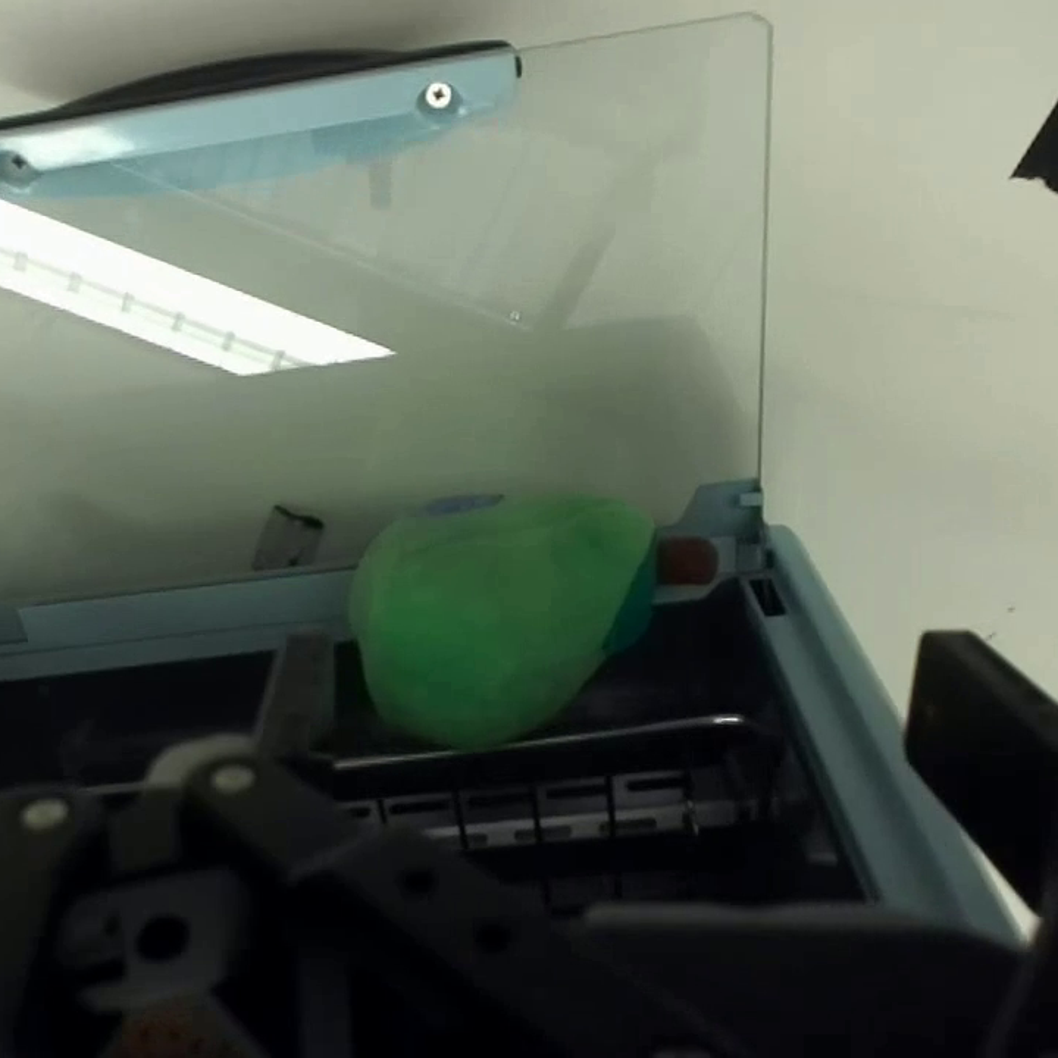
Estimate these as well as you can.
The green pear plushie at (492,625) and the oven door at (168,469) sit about 137 mm from each other.
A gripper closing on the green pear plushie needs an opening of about 77 mm.
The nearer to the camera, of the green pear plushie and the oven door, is the green pear plushie.
